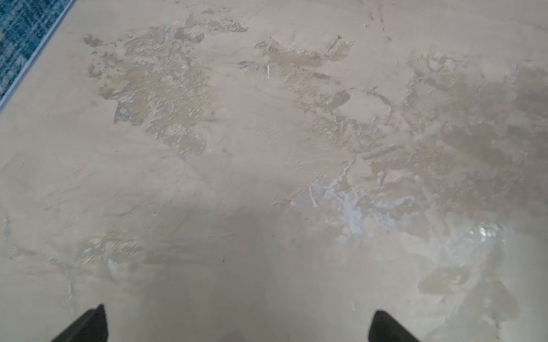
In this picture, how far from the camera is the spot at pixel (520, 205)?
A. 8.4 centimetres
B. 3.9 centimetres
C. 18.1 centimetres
C
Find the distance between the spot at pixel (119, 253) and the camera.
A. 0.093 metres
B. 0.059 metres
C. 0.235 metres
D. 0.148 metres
D
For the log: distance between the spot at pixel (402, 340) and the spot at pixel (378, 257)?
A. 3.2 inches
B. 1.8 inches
A
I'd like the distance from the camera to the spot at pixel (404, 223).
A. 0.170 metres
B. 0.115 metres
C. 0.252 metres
A
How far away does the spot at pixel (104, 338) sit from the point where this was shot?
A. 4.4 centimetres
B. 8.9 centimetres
B
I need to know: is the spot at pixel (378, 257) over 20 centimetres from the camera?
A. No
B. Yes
A
